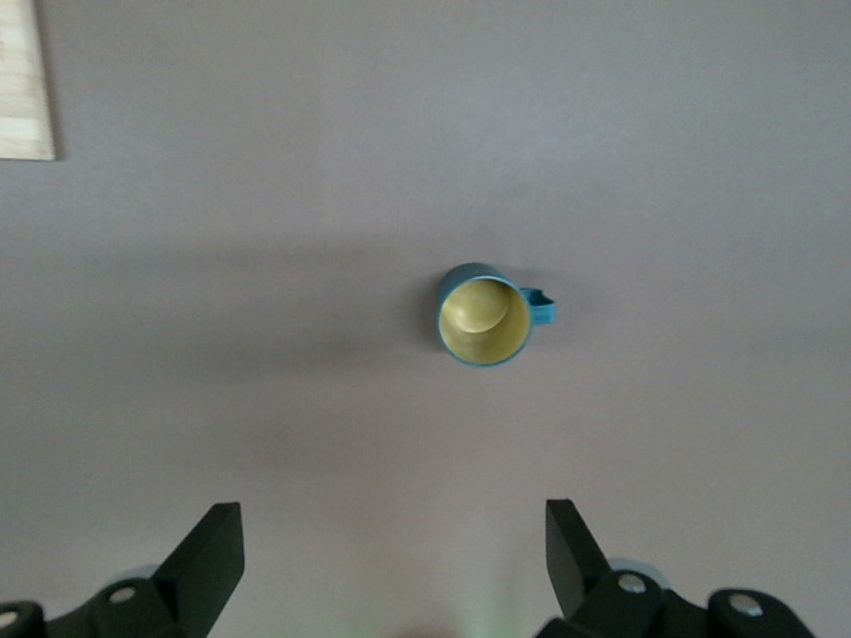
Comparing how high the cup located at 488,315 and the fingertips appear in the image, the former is higher.
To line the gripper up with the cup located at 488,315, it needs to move 7.6 centimetres to the right.
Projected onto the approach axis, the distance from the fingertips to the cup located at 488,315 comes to 37.3 centimetres.
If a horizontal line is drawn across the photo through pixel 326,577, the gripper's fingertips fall above it.
